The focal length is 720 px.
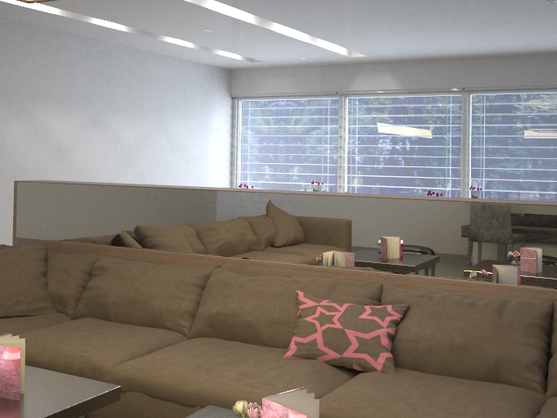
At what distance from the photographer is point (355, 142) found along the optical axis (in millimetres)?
10226

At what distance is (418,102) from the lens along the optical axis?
9.78 m

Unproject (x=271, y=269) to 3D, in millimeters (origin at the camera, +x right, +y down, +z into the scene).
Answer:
(-33, 275, 3389)

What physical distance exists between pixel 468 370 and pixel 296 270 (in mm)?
960

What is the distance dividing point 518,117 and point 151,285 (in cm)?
706

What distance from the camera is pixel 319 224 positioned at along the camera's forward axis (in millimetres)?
3267

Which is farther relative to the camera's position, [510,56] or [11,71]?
[510,56]

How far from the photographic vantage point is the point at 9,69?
23.6ft

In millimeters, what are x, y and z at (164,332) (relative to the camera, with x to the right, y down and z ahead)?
(-497, 532, 3201)

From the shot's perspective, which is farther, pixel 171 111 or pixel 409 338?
pixel 171 111

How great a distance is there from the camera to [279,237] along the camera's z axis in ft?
11.0

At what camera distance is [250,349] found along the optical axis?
117 inches

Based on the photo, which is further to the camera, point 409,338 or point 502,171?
point 502,171

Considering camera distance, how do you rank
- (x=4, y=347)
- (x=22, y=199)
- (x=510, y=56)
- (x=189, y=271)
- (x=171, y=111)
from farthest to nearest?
1. (x=171, y=111)
2. (x=510, y=56)
3. (x=22, y=199)
4. (x=189, y=271)
5. (x=4, y=347)

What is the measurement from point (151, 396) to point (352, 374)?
29.4 inches

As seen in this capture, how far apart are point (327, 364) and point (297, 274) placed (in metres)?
0.62

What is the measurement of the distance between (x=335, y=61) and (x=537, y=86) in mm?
2644

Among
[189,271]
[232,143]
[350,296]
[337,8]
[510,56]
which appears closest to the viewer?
[350,296]

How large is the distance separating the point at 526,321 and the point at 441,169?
725 centimetres

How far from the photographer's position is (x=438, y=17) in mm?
6652

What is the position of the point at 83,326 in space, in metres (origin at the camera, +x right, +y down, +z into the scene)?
(-0.87, 0.52, 3.28)

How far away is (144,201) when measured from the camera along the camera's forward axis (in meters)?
3.72

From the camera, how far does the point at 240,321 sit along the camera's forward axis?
9.95ft
